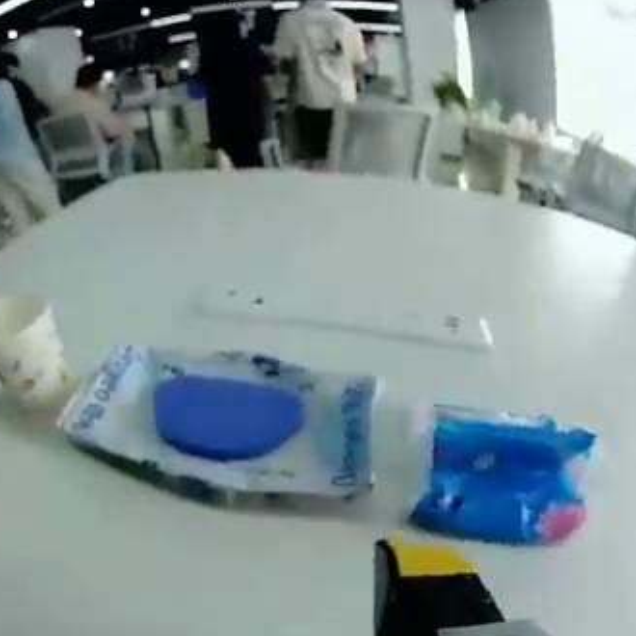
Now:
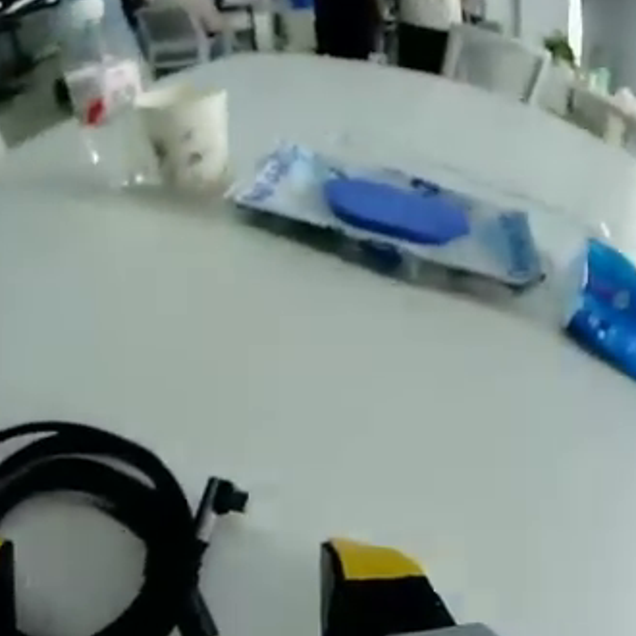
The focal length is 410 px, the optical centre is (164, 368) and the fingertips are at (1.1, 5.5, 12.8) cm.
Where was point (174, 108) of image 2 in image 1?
out of view
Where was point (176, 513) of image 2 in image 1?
out of view
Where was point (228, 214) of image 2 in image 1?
[61, 437]
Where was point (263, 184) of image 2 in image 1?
[93, 404]
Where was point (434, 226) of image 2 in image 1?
[262, 432]
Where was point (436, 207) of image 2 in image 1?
[271, 397]
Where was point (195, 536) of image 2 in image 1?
out of view
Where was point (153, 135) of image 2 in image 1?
out of view
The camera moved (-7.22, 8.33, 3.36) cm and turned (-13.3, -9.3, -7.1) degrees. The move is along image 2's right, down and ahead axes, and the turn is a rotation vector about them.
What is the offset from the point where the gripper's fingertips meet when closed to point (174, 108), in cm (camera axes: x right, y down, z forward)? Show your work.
In image 1: out of view, so can't triangulate
Estimated depth ≈ 23.7 cm
Right of the camera ≈ 0.7 cm
Down from the camera ≈ -17.5 cm
From the fingertips = (right, down, depth) − fingertips = (0.7, -17.5, 23.7) − (1.1, 5.5, 12.8) = (-0.4, -23.0, 10.9) cm
Would closing now pinch that exact spot? no
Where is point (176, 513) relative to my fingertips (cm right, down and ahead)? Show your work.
In image 1: out of view, so can't triangulate
Estimated depth ≈ 13.4 cm
Right of the camera ≈ 0.4 cm
Down from the camera ≈ 5.0 cm
From the fingertips = (right, down, depth) − fingertips = (0.4, 5.0, 13.4) − (1.1, 5.5, 12.8) = (-0.7, -0.5, 0.6) cm
Would closing now pinch that exact spot? maybe
